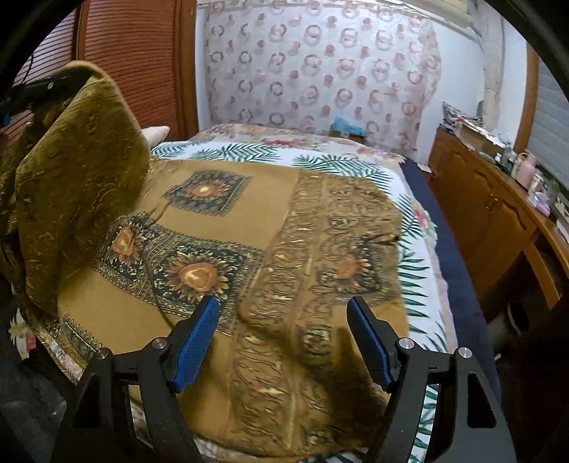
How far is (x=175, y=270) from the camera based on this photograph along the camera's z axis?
0.580 feet

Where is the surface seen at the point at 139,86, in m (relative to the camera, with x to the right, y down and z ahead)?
(-0.667, -0.680, 0.688)

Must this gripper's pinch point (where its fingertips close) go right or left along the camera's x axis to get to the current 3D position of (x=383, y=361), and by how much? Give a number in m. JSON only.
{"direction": "right", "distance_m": 0.034}

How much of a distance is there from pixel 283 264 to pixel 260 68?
2007 millimetres

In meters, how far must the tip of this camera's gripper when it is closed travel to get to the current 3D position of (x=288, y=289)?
0.041

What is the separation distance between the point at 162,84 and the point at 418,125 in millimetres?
1918

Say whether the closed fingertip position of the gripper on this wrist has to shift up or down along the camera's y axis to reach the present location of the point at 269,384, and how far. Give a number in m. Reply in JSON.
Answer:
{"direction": "down", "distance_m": 0.051}

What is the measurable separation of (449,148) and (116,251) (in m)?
2.033

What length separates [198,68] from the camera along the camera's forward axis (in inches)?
61.84

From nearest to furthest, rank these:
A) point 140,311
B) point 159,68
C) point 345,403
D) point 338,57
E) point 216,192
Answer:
point 345,403 → point 140,311 → point 216,192 → point 159,68 → point 338,57

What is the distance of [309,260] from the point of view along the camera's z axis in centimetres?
19.5

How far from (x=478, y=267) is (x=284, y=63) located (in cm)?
205.9

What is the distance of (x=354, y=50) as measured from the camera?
1.326m

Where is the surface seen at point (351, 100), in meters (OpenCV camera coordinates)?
(0.533, -1.131, 1.586)

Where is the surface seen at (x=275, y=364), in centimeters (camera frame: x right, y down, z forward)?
(-0.7, 7.9, 12.6)

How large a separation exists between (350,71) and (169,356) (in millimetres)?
2043

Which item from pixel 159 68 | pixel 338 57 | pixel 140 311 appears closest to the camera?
pixel 140 311

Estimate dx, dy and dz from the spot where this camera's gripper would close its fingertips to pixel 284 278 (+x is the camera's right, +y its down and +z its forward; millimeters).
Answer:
(-4, -4, 49)

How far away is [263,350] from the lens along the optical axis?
13.3 cm

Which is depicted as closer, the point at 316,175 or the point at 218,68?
the point at 316,175

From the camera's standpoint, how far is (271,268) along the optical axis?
0.186 metres

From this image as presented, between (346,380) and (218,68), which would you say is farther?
(218,68)

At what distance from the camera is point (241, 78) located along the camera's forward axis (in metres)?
1.613

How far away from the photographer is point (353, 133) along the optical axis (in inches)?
68.32

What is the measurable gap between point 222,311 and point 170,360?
90 mm

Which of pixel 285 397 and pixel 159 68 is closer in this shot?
pixel 285 397

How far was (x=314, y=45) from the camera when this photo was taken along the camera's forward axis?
1364 millimetres
